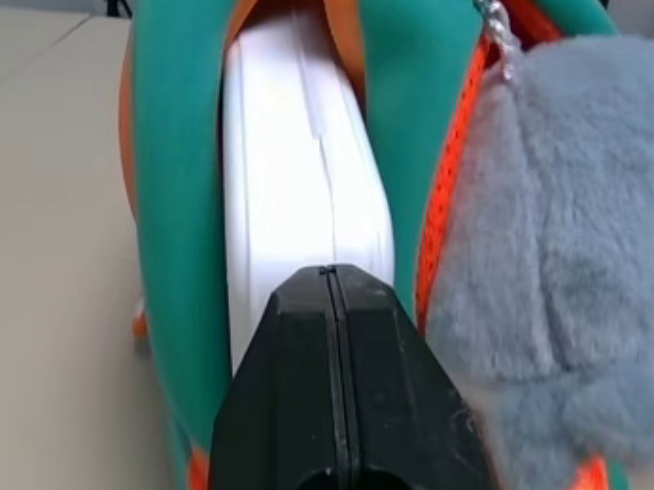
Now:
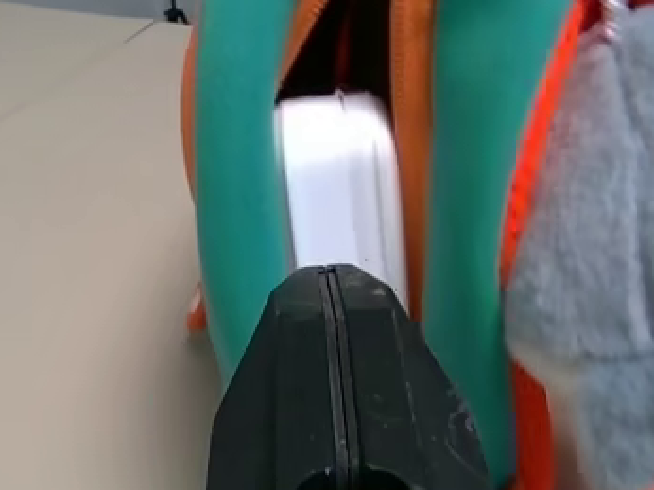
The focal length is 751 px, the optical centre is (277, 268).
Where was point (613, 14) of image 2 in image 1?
[509, 57]
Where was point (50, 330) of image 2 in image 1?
[3, 345]
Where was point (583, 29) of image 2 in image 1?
[485, 68]
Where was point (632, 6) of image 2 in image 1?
[526, 49]
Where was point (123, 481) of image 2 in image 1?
out of view
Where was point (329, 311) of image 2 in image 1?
on the gripper
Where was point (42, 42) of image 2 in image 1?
out of view
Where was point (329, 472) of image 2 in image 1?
on the gripper
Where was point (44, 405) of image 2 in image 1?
[1, 422]
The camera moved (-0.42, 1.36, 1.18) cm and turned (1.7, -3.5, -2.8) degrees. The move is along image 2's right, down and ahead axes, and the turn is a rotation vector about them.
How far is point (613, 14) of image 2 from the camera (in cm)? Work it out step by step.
Match in image 1: (509, 57)
Lens distortion: small
Corrected for the turn = (509, 57) rotated by (-1.7, 3.5, 2.8) degrees = (568, 89)
Disparity in y = 89 − 14 = 75 px
Pixels from centre = 89 − 268 = -179 px
Depth = (focal length × move down − pixels from centre × move ahead) ÷ disparity = (751 × 1.36 − (-179) × 1.18) ÷ 75 = (1021.36 − (-211.22)) ÷ 75 = 1232.58 ÷ 75 = 16.4 cm
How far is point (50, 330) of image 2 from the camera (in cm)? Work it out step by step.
Match in image 1: (3, 345)
Lens distortion: small
Corrected for the turn = (3, 345) rotated by (-1.7, 3.5, 2.8) degrees = (49, 354)
Disparity in y = 354 − 330 = 24 px
Pixels from centre = 354 − 268 = 86 px
Depth = (focal length × move down − pixels from centre × move ahead) ÷ disparity = (751 × 1.36 − 86 × 1.18) ÷ 24 = (1021.36 − 101.48) ÷ 24 = 919.88 ÷ 24 = 38.3 cm
